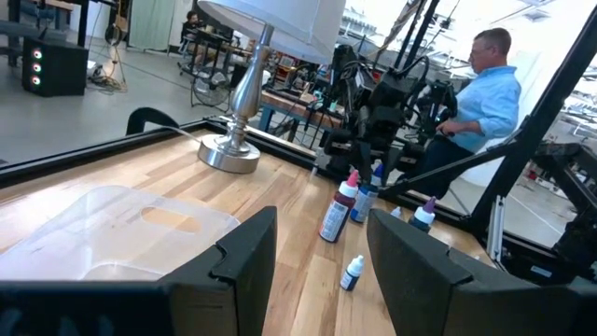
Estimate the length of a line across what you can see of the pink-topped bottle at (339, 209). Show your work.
Physical size ~ 12.1 cm
Edges: (325, 240), (357, 171)
Size in the image = sqrt((357 - 325)**2 + (240 - 171)**2) = 76 px
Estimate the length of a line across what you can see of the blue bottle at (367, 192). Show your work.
Physical size ~ 11.6 cm
Edges: (357, 221), (378, 166)
Size in the image = sqrt((378 - 357)**2 + (221 - 166)**2) = 59 px
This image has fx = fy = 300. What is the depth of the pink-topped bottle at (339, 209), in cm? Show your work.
Distance from the camera = focal length * physical size / size in the image = 300 * 12.1 / 76 = 47.8 cm
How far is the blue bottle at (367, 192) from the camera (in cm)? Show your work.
Distance from the camera = focal length * physical size / size in the image = 300 * 11.6 / 59 = 59.0 cm
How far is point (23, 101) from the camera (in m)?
2.690
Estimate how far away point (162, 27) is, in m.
5.123
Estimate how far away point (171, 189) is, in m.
0.468
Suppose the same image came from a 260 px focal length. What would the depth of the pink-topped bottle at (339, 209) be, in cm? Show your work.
Distance from the camera = focal length * physical size / size in the image = 260 * 12.1 / 76 = 41.4 cm
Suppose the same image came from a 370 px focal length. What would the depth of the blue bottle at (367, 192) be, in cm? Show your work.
Distance from the camera = focal length * physical size / size in the image = 370 * 11.6 / 59 = 72.7 cm
